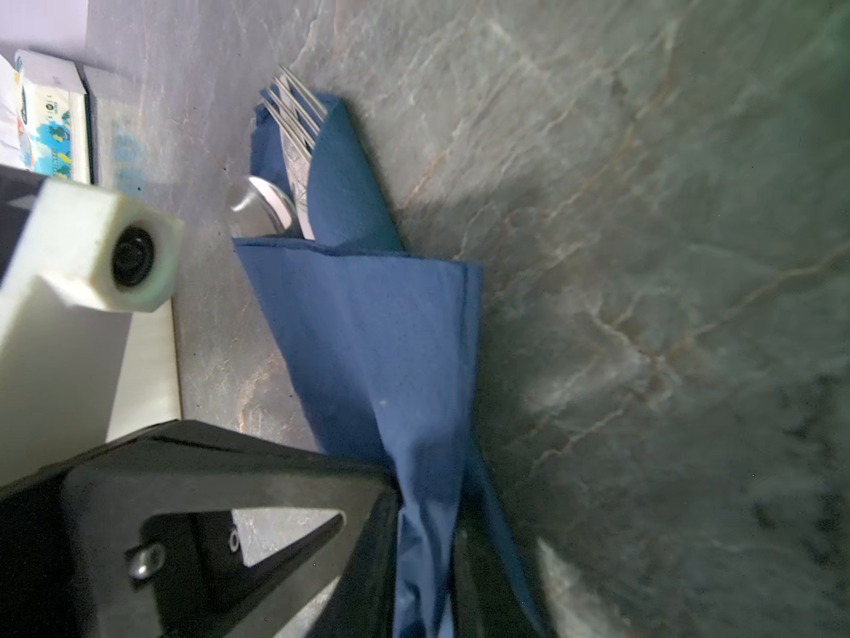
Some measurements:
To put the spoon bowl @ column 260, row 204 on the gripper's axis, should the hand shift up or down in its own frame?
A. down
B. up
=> B
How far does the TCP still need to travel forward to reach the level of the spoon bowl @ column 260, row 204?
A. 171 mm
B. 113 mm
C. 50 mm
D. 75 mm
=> D
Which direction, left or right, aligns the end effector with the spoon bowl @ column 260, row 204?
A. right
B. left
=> B
